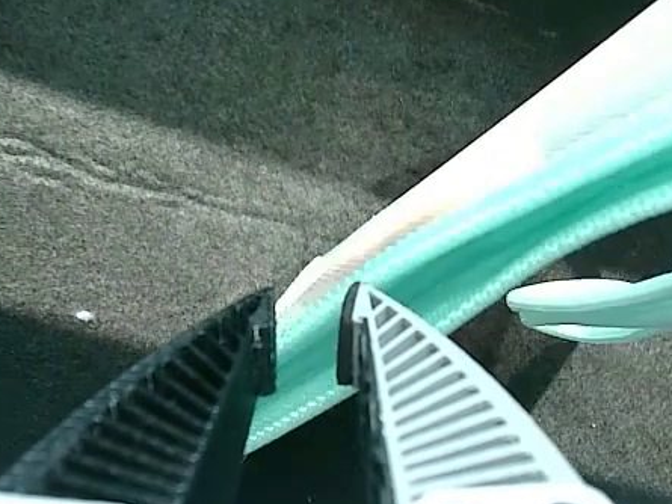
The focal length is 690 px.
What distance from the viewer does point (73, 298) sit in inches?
9.90

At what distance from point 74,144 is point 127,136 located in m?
0.018

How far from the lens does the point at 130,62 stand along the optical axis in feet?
0.787

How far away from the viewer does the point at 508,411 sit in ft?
0.316

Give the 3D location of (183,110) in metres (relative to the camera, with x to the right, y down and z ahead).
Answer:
(-0.056, -0.052, 0.248)

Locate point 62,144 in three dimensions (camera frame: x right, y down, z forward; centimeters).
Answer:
(-9.7, -3.8, 24.0)

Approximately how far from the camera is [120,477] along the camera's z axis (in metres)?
0.085

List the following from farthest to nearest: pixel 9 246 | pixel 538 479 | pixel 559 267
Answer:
1. pixel 559 267
2. pixel 9 246
3. pixel 538 479

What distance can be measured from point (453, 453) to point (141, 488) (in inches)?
1.52

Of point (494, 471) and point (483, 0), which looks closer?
point (494, 471)

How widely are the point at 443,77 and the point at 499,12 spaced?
0.113ft

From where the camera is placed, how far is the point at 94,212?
9.74 inches

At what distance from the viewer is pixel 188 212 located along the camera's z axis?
0.255 m

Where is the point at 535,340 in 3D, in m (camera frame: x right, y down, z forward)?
(0.085, 0.037, 0.297)

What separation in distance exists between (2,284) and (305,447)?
0.429ft

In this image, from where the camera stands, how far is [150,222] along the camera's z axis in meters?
0.252

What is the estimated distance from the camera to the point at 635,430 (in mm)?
317

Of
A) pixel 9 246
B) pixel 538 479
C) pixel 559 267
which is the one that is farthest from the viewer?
pixel 559 267

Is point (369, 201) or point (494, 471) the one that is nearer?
point (494, 471)

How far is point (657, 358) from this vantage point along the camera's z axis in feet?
1.025

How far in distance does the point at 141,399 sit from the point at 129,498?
1.8 centimetres

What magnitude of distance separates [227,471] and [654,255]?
0.253 meters

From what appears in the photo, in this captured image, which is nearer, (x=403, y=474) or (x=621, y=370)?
(x=403, y=474)
